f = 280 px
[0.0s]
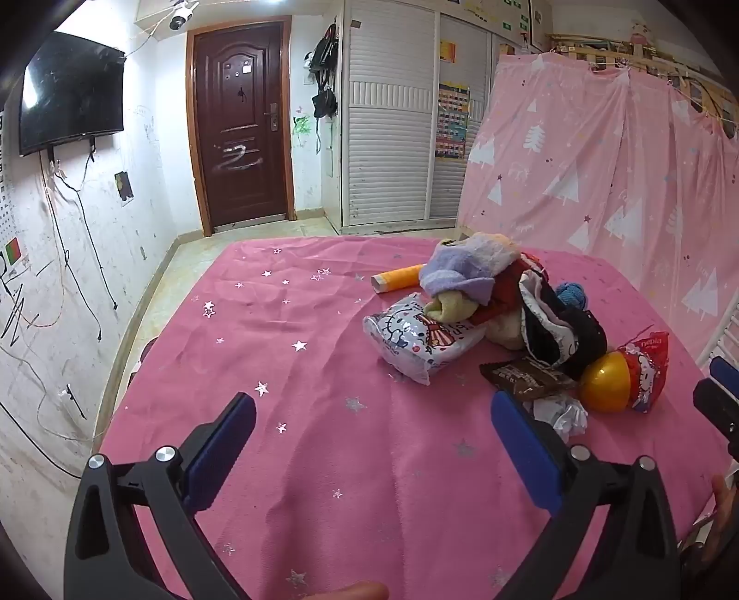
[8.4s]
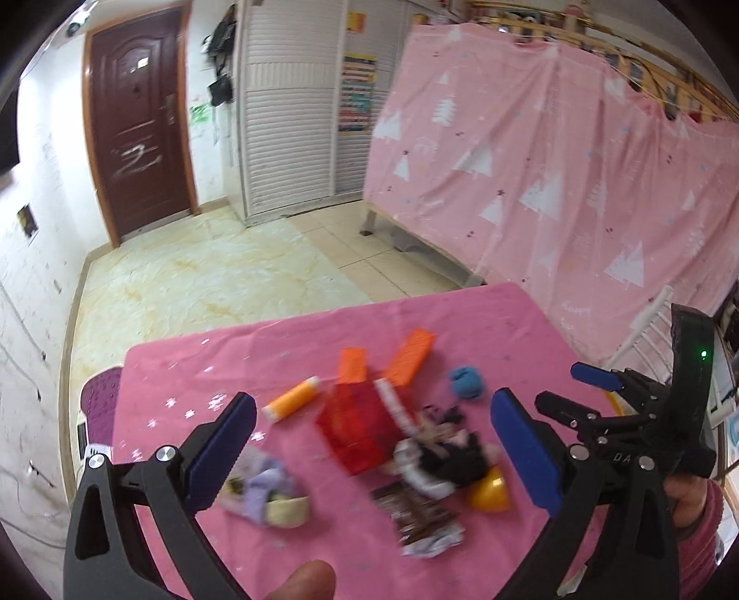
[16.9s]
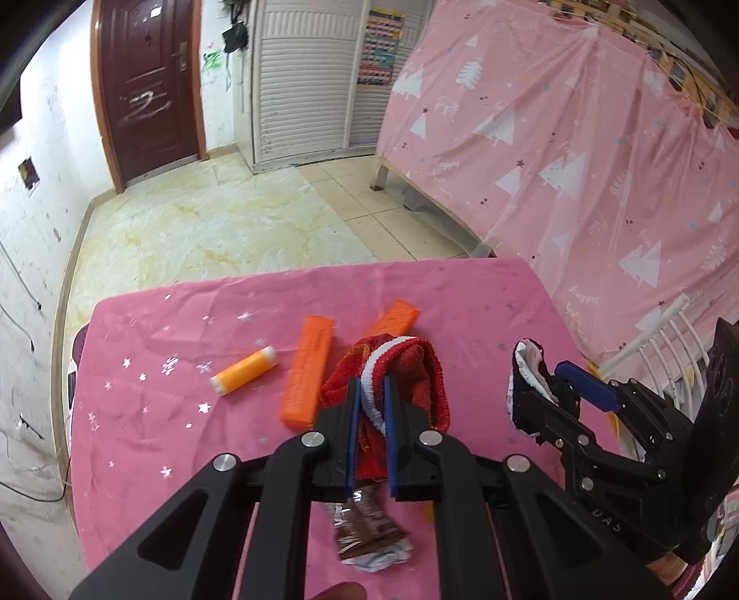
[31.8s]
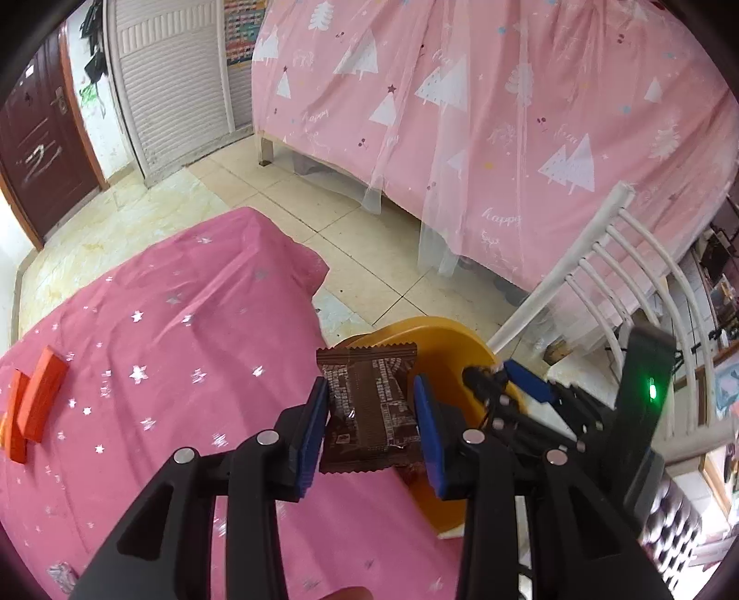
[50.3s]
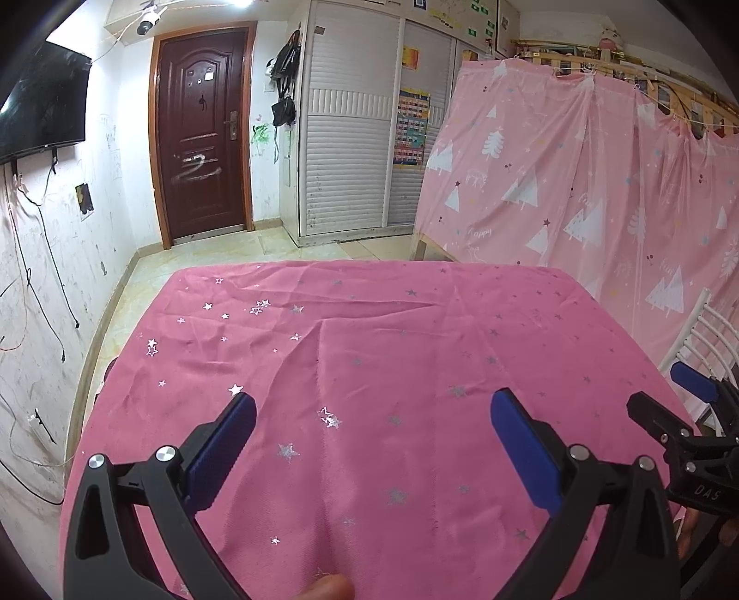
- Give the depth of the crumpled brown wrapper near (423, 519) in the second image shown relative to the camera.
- Maybe 16.7 cm.
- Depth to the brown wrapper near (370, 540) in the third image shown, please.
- I'd say 13.8 cm.
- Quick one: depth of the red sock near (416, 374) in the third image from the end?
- It's 12.6 cm away.
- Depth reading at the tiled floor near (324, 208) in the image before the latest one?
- Estimated at 136.2 cm.
